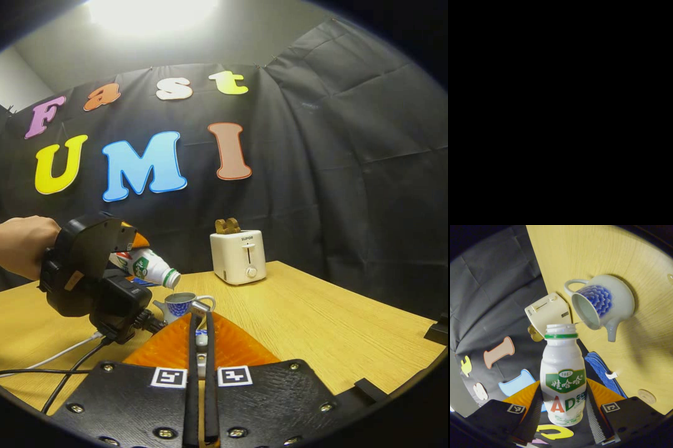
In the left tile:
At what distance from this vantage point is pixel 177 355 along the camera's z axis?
79 mm

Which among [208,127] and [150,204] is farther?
[208,127]

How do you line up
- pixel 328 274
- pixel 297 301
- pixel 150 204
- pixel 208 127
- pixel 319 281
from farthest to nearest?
1. pixel 208 127
2. pixel 150 204
3. pixel 328 274
4. pixel 319 281
5. pixel 297 301

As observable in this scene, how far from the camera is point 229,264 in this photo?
54.1cm

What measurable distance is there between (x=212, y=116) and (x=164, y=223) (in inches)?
24.36

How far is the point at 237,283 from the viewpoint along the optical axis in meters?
0.533

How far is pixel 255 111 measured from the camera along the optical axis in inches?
33.47

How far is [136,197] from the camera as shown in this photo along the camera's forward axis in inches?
28.58

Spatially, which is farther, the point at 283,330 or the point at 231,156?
the point at 231,156

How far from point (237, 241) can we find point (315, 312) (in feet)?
0.996

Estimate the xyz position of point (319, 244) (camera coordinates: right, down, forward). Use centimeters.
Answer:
(37.2, 8.6, 68.9)

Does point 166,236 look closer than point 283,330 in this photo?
No

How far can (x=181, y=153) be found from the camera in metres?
0.772

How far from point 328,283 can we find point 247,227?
1.494 ft

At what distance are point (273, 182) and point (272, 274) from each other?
0.452 metres

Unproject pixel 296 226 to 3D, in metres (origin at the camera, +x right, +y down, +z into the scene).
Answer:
(0.299, 0.011, 0.770)

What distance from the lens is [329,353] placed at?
0.166 metres

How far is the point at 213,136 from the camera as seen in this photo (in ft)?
2.650

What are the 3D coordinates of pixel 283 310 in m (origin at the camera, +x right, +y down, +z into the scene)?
(0.119, 0.183, 0.331)

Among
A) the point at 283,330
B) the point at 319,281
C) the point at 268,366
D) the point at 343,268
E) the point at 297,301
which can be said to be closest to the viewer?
the point at 268,366

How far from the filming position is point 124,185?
0.716 meters

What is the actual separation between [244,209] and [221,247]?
301mm
